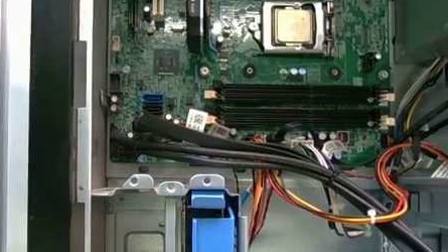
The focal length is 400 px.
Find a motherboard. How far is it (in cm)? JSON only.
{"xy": [251, 24], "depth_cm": 34.5}
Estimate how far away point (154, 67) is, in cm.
34.1
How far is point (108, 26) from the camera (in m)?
0.342
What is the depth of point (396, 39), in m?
0.357
